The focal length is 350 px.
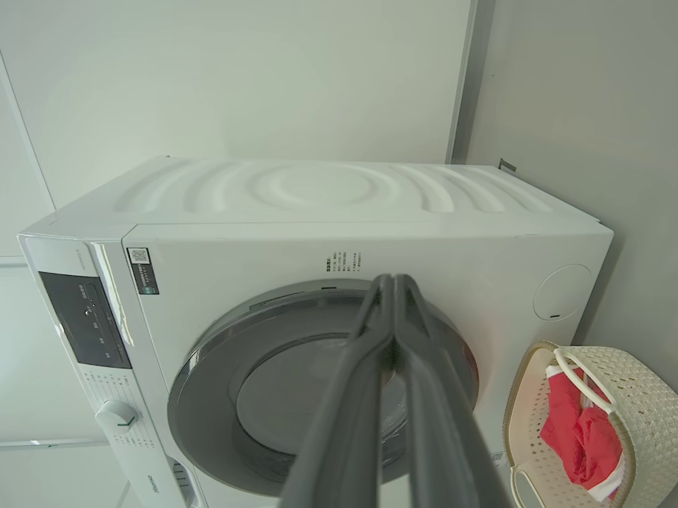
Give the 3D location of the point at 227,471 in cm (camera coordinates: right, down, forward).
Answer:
(-17.6, 34.2, 54.2)

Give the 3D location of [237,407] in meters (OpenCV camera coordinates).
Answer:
(-0.150, 0.227, 0.520)

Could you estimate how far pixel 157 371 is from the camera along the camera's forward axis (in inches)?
19.71

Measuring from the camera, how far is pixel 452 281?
0.47m

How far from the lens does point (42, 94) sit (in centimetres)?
92.9

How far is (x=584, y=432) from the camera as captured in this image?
43.4 cm

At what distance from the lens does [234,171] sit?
0.71m

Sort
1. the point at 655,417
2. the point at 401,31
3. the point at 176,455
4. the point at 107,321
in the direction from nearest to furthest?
the point at 655,417 → the point at 107,321 → the point at 176,455 → the point at 401,31

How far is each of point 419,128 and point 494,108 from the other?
21.6 cm

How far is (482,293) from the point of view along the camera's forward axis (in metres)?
0.48

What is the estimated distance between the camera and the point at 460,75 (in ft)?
2.99

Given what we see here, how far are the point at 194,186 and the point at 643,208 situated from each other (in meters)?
0.72

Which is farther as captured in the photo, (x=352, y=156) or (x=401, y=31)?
(x=352, y=156)

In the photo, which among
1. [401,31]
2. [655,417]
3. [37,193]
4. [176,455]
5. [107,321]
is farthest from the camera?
[37,193]

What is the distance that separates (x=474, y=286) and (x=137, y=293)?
17.28 inches

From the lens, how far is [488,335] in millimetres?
513

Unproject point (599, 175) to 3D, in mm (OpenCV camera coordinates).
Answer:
(450, -139, 558)

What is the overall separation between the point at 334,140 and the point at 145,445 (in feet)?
2.65

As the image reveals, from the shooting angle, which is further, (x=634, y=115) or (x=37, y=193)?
(x=37, y=193)

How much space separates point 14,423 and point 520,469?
1722 millimetres

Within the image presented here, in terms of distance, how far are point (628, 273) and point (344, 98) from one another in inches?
30.12

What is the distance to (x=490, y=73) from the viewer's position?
0.91 metres
